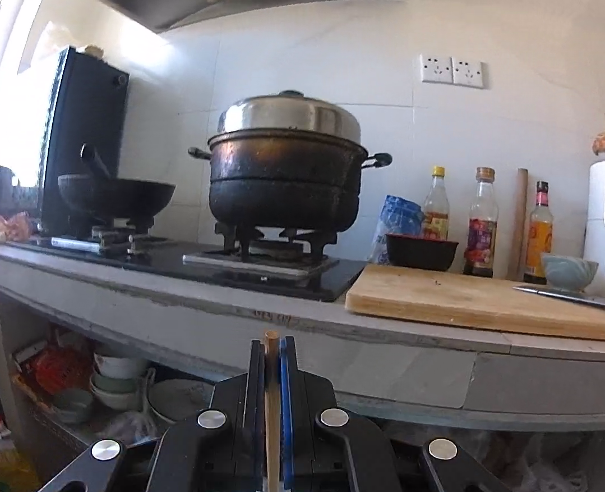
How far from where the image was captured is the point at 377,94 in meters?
0.81

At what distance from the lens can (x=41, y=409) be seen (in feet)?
1.93

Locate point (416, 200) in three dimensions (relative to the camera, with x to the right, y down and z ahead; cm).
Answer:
(27.1, -11.0, 78.6)

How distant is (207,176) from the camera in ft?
3.15

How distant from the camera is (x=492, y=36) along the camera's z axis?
0.70 meters

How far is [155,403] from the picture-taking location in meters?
0.61

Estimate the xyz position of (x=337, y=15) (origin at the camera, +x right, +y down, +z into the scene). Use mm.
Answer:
(111, -662, 829)

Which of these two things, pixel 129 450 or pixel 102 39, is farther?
pixel 102 39

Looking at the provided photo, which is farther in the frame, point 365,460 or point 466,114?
point 466,114

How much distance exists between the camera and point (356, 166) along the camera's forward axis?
550 millimetres

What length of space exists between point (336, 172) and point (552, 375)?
39.6 centimetres

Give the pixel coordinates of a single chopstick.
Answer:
(272, 436)

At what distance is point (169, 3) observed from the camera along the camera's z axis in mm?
845

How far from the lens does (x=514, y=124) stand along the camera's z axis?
0.71m

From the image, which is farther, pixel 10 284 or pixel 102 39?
pixel 102 39

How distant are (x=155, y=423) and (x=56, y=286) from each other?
0.35m

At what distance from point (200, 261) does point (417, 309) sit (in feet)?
1.10

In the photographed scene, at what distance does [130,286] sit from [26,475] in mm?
775
